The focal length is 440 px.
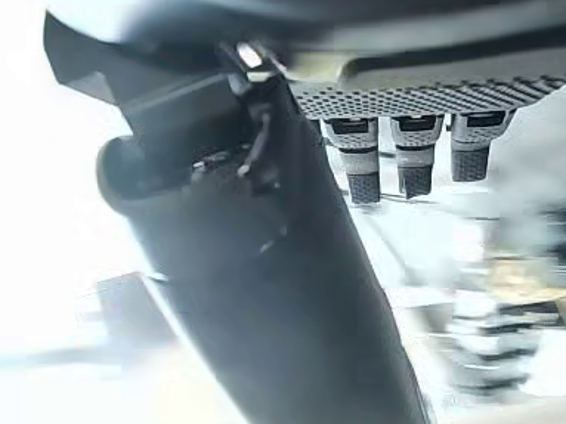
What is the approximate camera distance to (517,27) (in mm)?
52

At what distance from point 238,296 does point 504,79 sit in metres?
0.053

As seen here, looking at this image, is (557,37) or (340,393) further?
(340,393)

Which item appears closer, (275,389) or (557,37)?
(557,37)

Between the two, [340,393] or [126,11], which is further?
[340,393]

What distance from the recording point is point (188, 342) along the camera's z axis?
79mm

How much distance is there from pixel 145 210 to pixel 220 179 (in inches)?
0.45

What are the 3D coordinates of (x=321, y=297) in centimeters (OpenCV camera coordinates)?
(0.7, 1.5, 7.6)

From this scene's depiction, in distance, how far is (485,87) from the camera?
2.61 inches

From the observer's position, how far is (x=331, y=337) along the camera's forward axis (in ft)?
0.257

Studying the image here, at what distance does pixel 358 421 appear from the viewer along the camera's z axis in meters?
0.085

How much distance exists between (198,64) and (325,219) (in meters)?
0.030

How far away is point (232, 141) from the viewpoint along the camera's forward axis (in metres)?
0.068

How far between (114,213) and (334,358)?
0.044 m

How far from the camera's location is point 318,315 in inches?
3.03

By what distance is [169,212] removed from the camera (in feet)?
0.225

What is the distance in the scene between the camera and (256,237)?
7.1 cm

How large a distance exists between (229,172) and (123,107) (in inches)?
0.65

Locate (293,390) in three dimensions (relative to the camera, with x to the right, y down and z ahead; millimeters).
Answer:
(2, 32, 80)

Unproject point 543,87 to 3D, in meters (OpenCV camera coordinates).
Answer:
(0.041, -0.020, 0.066)

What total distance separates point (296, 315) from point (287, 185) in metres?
0.022
